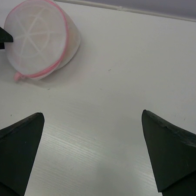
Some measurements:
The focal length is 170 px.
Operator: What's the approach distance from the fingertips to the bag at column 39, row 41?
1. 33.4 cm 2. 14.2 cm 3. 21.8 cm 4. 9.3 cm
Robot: 3
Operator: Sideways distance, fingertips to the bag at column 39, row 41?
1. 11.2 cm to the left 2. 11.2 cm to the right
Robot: 1
